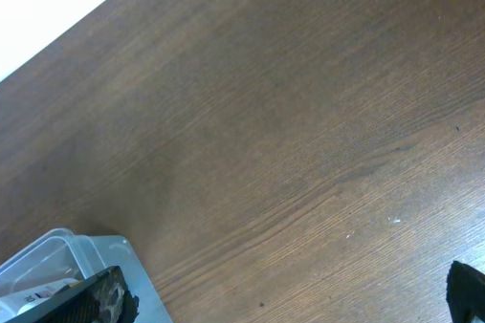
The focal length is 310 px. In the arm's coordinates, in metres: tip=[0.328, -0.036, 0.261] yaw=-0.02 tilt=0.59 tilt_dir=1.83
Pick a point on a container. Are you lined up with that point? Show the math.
Container: pixel (65, 254)
Going straight down, the gripper lands at: (317, 233)
Gap right in the image ≈ -0.262 m
Gap up in the image ≈ -0.024 m
Image right, in the arm's axes = (cos(yaw), sin(yaw)) = (cos(-0.02), sin(-0.02)) = (1.000, -0.020)
Image up, in the arm's axes = (-sin(yaw), cos(yaw)) = (0.020, 1.000)
Move = gap right * image right + gap up * image up = -0.262 * (1.000, -0.020) + (-0.024) * (0.020, 1.000) = (-0.262, -0.019) m
Target = tip + move = (0.328, -0.036) + (-0.262, -0.019) = (0.066, -0.055) m
Distance to move = sqrt((-0.262)^2 + (-0.019)^2) = 0.263 m
Lined up (within 0.02 m)? 0.263 >= 0.02, so no
